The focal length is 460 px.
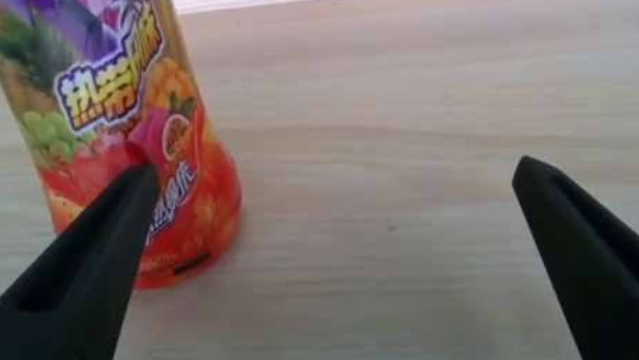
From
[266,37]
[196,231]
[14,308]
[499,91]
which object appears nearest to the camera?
[14,308]

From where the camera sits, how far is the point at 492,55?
0.832 feet

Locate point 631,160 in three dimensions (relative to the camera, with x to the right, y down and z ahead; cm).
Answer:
(11.8, -0.7, 17.5)

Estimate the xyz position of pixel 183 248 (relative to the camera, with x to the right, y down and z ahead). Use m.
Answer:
(-0.042, 0.021, 0.140)

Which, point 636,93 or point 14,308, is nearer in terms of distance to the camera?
point 14,308

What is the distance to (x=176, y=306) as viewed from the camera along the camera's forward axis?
5.59 inches

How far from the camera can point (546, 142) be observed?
189 mm

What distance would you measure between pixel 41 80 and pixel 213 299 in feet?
0.257

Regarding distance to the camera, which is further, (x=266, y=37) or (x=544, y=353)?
(x=266, y=37)

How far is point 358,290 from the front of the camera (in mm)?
139

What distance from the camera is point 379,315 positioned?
0.431ft

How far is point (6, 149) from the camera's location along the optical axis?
22.7cm

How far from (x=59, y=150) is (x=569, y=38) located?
10.31 inches

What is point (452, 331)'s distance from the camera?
0.126 m

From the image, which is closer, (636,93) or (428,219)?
(428,219)

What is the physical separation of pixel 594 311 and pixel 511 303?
0.149 feet

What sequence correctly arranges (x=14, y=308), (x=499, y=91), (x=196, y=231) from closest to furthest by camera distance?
(x=14, y=308), (x=196, y=231), (x=499, y=91)

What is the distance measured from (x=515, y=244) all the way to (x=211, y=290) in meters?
0.099

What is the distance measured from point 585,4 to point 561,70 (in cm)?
9.7

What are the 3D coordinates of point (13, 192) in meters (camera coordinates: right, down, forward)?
(-0.136, 0.006, 0.197)

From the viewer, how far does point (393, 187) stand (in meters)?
0.176

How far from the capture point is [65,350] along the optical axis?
6.8cm

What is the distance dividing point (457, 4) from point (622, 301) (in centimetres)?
28.2
